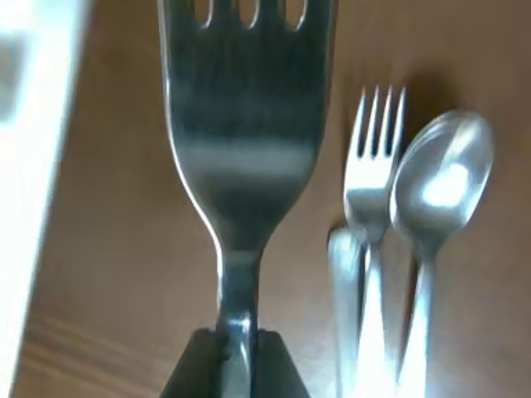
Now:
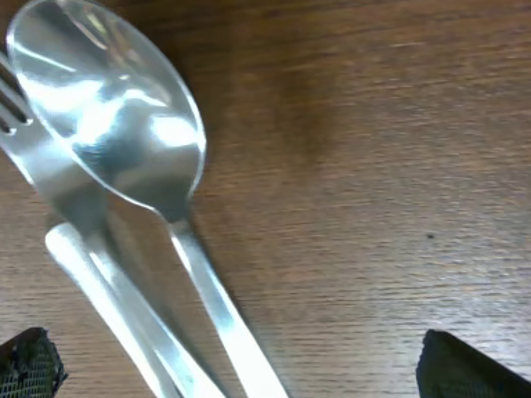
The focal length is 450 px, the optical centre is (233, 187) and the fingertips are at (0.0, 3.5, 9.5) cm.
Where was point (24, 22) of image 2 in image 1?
[446, 127]
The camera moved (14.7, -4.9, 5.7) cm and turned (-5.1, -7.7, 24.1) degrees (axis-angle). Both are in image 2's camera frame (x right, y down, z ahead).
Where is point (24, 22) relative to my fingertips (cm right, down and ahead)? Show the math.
Match in image 1: (446, 127)
Lens distortion: small
Corrected for the turn = (446, 127) rotated by (5.1, 7.7, -24.1) degrees = (473, -23)
Parallax in x = 473 - 24 = 449 px
Pixels from centre = 473 - 233 = 240 px
Depth = (focal length * move right - pixels from centre * move ahead) / parallax = (450 * 14.7 - 240 * 5.7) / 449 = (6615 - 1368) / 449 = 5247 / 449 = 11.7 cm
Right of the camera = (x - centre x) * depth / focal length = (24 - 233) * 11.7 / 450 = -5.4 cm
Down from the camera = (y - centre y) * depth / focal length = (22 - 187) * 11.7 / 450 = -4.3 cm
Offset = (right, down, depth) - fingertips = (-5.4, -4.3, 11.7) - (0.0, 3.5, 9.5) = (-5.4, -7.8, 2.2) cm
Would the fingertips close on that exact spot? no
